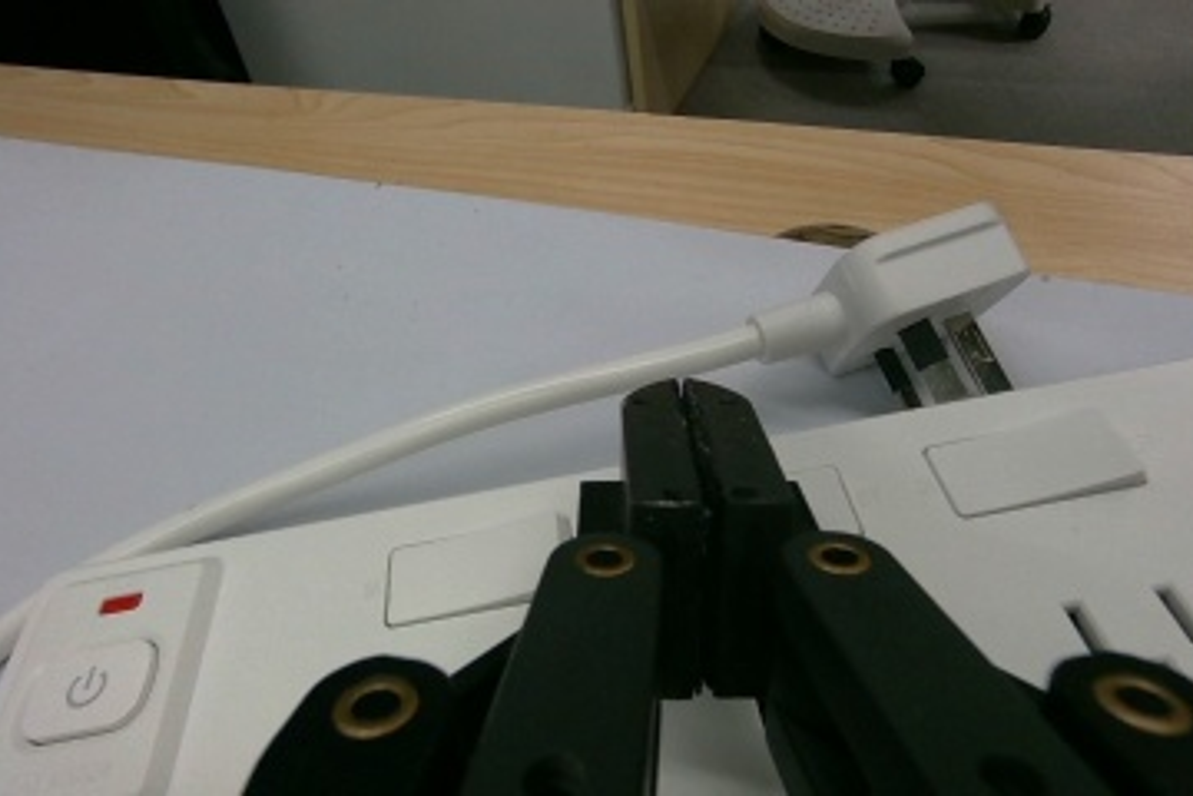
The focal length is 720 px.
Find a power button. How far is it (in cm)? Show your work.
Position in the image: (91, 688)
Edge pixels: (27, 705), (153, 679)
Apparent size = √((153 − 27)² + (705 − 679)²) = 129 px
Real size ≈ 1.9 cm
Distance from the camera = focal length × real size / apparent size = 720 × 1.9 / 129 = 10.6 cm
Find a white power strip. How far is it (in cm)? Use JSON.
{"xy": [1138, 552], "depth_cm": 10.1}
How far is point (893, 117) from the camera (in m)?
1.413
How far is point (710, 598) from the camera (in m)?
0.077
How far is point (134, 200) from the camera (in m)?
0.260
